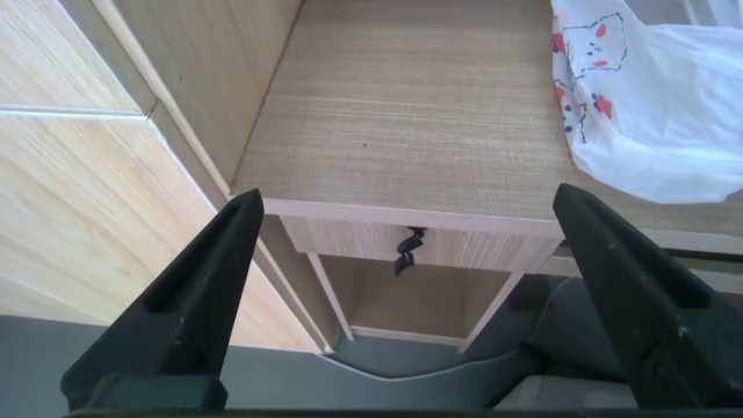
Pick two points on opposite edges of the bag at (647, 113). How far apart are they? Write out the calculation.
True span ~ 13.4 cm
Edge pixels: (647, 26), (647, 199)
Span in the image = 199 - 26 = 173 px
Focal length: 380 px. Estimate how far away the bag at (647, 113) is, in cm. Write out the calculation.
Depth = focal length * true span / span in the image = 380 * 13.4 / 173 = 29.4 cm
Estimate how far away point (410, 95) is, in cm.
40.1
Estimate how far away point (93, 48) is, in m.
0.206
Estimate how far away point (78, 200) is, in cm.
35.3
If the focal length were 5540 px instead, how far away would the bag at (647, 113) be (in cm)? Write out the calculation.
Depth = focal length * true span / span in the image = 5540 * 13.4 / 173 = 429.1 cm
